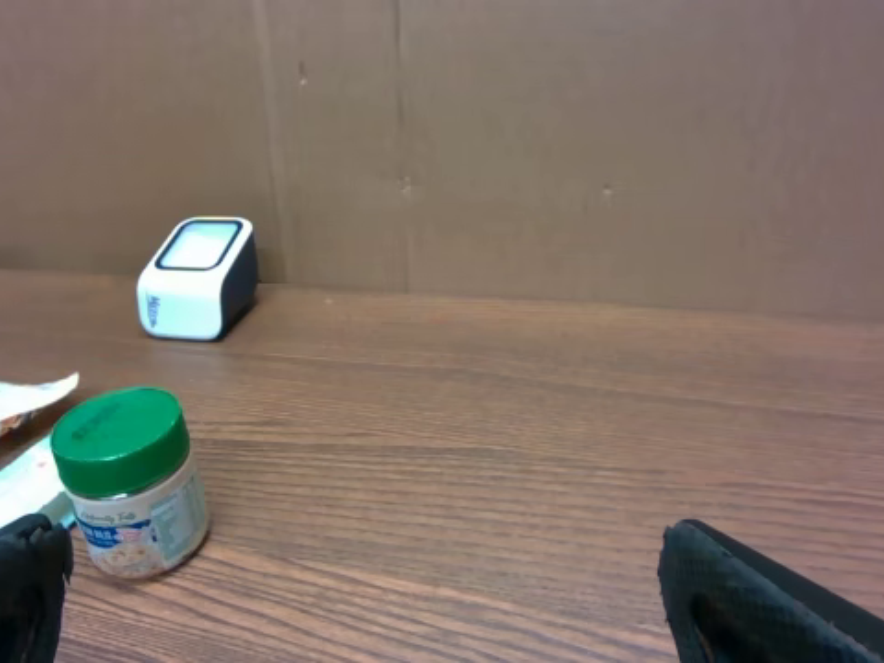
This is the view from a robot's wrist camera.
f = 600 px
Question: Determine the physical width of the white barcode scanner at <199, 279>. Use meters.
Answer: 0.114

Question: Which object has the greater depth, the white barcode scanner at <199, 279> or the jar at <126, 461>?
Answer: white barcode scanner

Question: Compute the depth of the pale green packet at <23, 490> in camera coordinates. Use meters.
Answer: 0.356

Question: What is the real-world size of the jar at <126, 461> at its longest, in meters?
Answer: 0.100

